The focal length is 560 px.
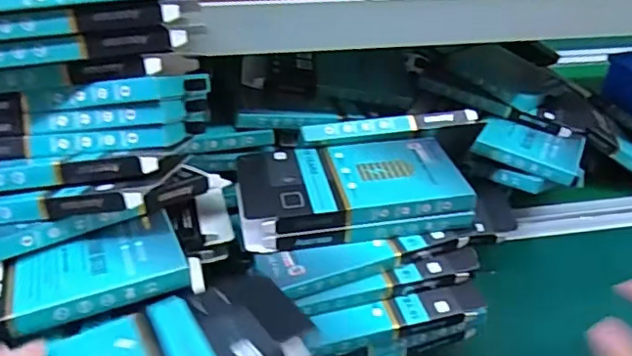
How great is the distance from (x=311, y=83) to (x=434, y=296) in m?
0.22

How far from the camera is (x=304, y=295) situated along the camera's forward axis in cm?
34.7

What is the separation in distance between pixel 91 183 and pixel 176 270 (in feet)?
0.24

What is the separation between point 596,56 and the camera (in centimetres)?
71.1

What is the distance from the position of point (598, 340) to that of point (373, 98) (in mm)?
259

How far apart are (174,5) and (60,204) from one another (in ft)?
0.41

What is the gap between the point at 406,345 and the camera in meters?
0.37

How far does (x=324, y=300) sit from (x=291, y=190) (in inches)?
2.92

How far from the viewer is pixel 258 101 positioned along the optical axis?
0.46 metres

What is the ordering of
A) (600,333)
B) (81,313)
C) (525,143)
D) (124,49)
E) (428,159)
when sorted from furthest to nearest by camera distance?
(525,143) > (428,159) > (600,333) > (124,49) > (81,313)

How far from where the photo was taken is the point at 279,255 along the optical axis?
1.175 feet

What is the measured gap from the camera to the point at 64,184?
317 mm

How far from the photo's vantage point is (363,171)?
1.278 ft

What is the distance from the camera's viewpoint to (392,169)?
0.39 m

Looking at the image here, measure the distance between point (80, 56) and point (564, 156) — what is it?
377 mm

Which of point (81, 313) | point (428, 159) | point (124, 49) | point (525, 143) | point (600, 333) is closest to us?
point (81, 313)

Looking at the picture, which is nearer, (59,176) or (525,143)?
(59,176)

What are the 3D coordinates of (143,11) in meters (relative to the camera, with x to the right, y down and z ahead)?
(-0.093, -0.090, 0.303)

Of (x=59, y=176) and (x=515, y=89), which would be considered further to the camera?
(x=515, y=89)

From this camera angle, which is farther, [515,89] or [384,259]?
[515,89]

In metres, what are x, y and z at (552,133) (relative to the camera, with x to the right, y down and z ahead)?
(0.209, -0.039, 0.499)

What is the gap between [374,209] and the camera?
36.1cm

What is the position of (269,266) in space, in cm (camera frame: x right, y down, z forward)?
(-2.9, 5.6, 35.7)
